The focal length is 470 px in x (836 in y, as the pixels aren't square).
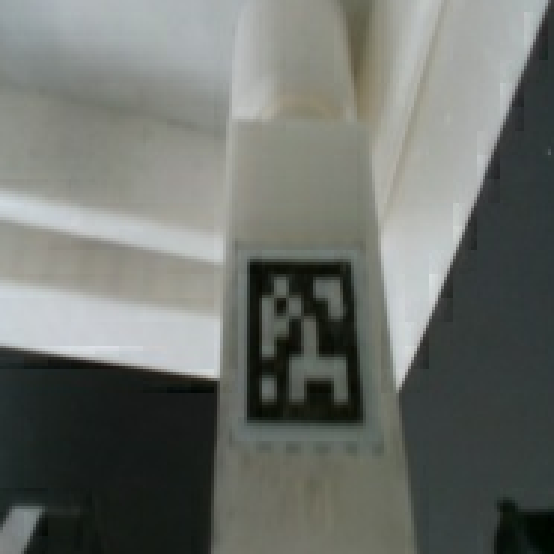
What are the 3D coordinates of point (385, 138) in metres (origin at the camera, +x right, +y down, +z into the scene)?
(0.027, -0.019, 0.117)

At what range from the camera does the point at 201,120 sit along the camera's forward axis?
14.9 cm

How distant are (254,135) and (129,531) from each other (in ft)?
0.776

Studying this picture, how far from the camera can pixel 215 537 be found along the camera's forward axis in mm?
72

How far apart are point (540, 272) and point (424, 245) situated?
7.7 centimetres

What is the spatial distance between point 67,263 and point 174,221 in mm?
43

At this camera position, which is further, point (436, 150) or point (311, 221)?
point (436, 150)

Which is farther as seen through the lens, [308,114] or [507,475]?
[507,475]

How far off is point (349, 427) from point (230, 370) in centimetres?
2.1

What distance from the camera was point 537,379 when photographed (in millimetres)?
215

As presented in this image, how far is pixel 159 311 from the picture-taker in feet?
0.500

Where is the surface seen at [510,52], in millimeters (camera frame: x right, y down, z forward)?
(51, -28, 105)

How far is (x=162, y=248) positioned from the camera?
0.137m

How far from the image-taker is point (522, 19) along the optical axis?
4.00 inches

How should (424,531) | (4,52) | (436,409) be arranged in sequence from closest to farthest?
(4,52)
(436,409)
(424,531)

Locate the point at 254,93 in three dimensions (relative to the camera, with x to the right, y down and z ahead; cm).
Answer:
(-0.5, -2.5, 11.3)

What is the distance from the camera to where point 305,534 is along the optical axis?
0.237 ft

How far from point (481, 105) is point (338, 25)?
0.037m

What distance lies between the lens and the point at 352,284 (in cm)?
8.9

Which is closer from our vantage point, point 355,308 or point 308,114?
point 355,308

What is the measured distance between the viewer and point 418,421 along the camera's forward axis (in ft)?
0.760

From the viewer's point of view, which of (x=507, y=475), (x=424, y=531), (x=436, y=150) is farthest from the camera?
(x=424, y=531)

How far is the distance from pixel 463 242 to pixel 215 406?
12.0cm
